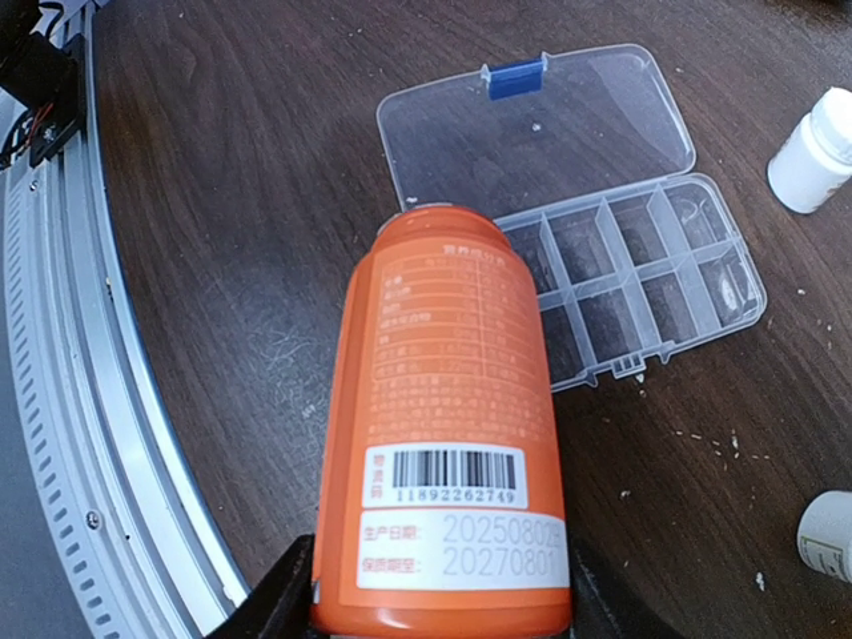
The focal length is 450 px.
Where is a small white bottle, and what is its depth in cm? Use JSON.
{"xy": [812, 165], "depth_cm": 13.4}
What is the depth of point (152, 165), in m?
0.236
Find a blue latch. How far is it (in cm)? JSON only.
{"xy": [515, 79], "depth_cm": 17.8}
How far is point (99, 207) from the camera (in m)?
0.238
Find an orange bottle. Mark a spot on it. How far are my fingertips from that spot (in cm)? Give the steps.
Where the fingertips would meet: at (439, 558), depth ≈ 9.2 cm
Orange bottle: at (442, 542), depth ≈ 6.3 cm
Ahead = object depth - fingertip depth = 6.3 - 9.2 = -2.9 cm
Right of the fingertips ≈ 0.0 cm
Down from the fingertips ≈ -2.0 cm
Distance = √(ahead² + right² + down²) = √((-2.9)² + 0.0² + (-2.0)²) = 3.5 cm
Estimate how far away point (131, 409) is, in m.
0.193
